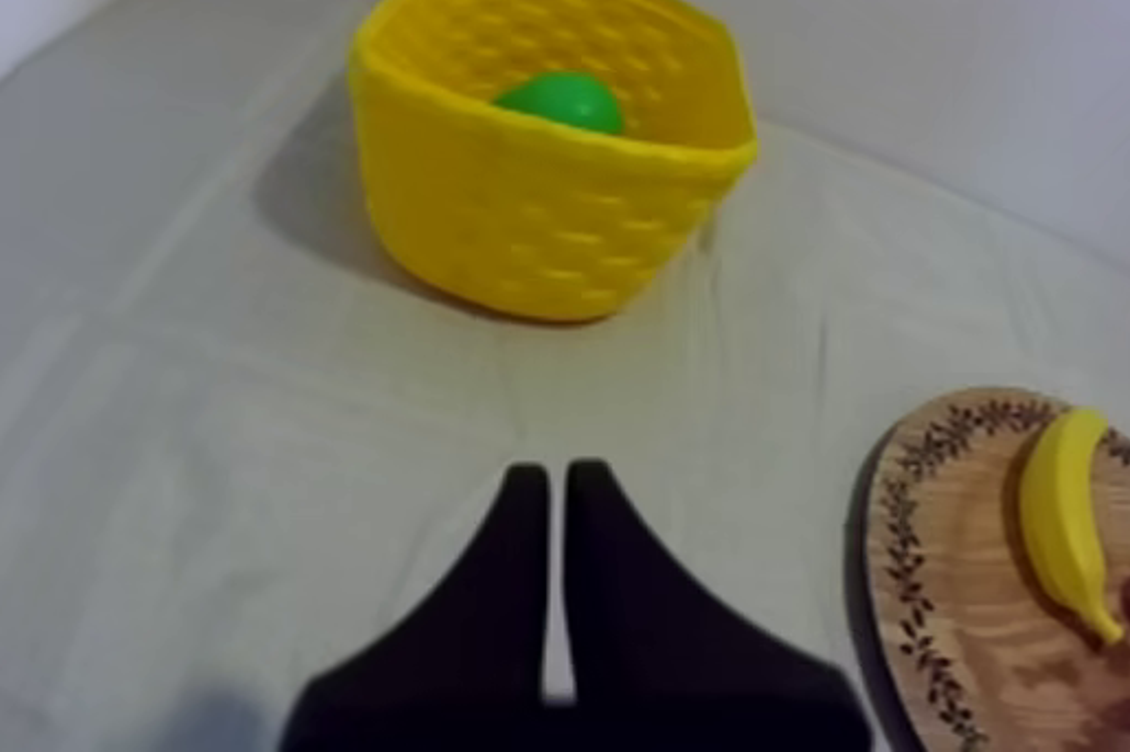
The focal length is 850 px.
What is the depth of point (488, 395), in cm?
38.8
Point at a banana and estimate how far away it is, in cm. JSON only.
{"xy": [1067, 518], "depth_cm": 36.0}
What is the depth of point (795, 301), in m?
0.503
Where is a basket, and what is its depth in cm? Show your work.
Location: (534, 215)
Endpoints: (348, 74), (723, 199)
Apparent size = √((723 - 348)² + (199 - 74)²) = 395 px
Actual size ≈ 17.9 cm
Distance from the camera = focal length · actual size / apparent size = 850 · 17.9 / 395 = 38.5 cm
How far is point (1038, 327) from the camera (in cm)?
55.6
